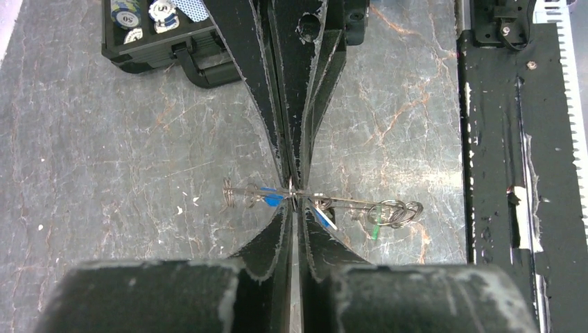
Q1. whats closer to the camera point (x=455, y=313) or point (x=488, y=224)
A1. point (x=455, y=313)

Q2. Let me know the depth of point (x=342, y=235). I need it in m.
A2. 0.356

Q3. Compute the depth of point (x=384, y=88) in camera coordinates. I need it in m.
A3. 0.393

